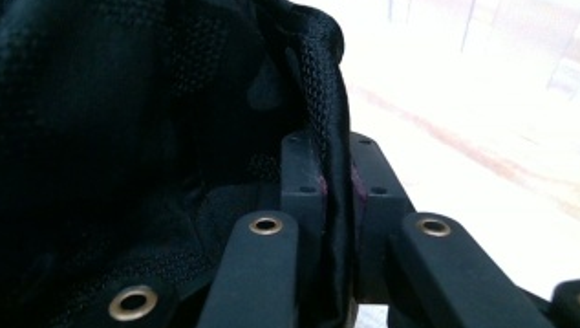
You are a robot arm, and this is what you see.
**Please tell me the depth of pixel 569,88 as seen from the camera.**
About 18.2cm.

**How much is the distance from pixel 368,129 to pixel 447,136?**
About 3.9cm.

**Compute the depth of pixel 577,233 in camera coordinates.**
About 16.5cm.

**If I drew a straight line from pixel 540,264 to pixel 569,88, how long would it be?**
About 8.5cm.

